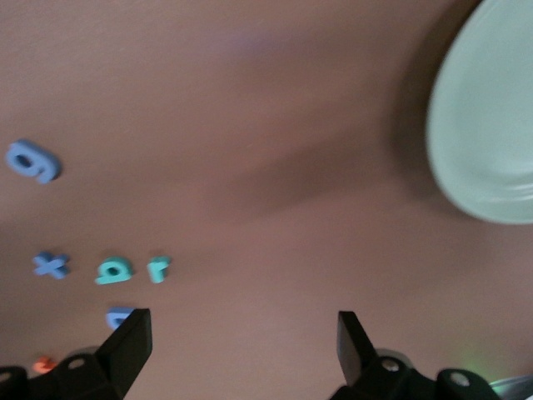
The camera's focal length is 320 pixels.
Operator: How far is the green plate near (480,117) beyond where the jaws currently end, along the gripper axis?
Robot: 8.6 cm or so.
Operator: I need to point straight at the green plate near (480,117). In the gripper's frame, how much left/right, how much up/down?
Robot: Go 16.9 cm right and 11.3 cm up.
